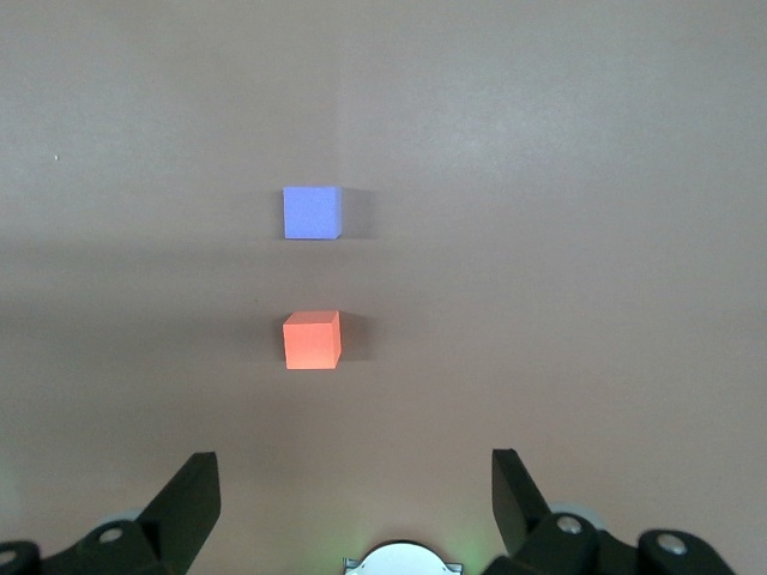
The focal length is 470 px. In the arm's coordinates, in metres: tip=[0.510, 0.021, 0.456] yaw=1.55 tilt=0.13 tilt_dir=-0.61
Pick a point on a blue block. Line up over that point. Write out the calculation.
Blue block: pixel (313, 209)
Going straight down, the gripper lands at: (398, 258)
Offset right in the image ≈ -0.095 m
Offset up in the image ≈ 0.068 m
Image right, in the arm's axes = (cos(yaw), sin(yaw)) = (cos(1.55), sin(1.55)) = (0.021, 1.000)
Image up, in the arm's axes = (-sin(yaw), cos(yaw)) = (-1.000, 0.021)
Move = offset right × image right + offset up × image up = -0.095 × (0.021, 1.000) + 0.068 × (-1.000, 0.021) = (-0.070, -0.094) m
Target = tip + move = (0.510, 0.021) + (-0.070, -0.094) = (0.440, -0.073) m
Length of the move = √((-0.070)² + (-0.094)²) = 0.117 m
Lined up before the move (within 0.02 m)? 0.117 ≥ 0.02, so no
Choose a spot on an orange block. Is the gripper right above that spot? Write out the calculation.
Orange block: pixel (313, 332)
Going straight down, the gripper lands at: (398, 258)
Offset right in the image ≈ -0.104 m
Offset up in the image ≈ -0.083 m
Image right, in the arm's axes = (cos(yaw), sin(yaw)) = (cos(1.55), sin(1.55)) = (0.021, 1.000)
Image up, in the arm's axes = (-sin(yaw), cos(yaw)) = (-1.000, 0.021)
Move = offset right × image right + offset up × image up = -0.104 × (0.021, 1.000) + (-0.083) × (-1.000, 0.021) = (0.081, -0.106) m
Target = tip + move = (0.510, 0.021) + (0.081, -0.106) = (0.591, -0.085) m
Length of the move = √(0.081² + (-0.106)²) = 0.133 m
Lined up (within 0.02 m)? 0.133 ≥ 0.02, so no
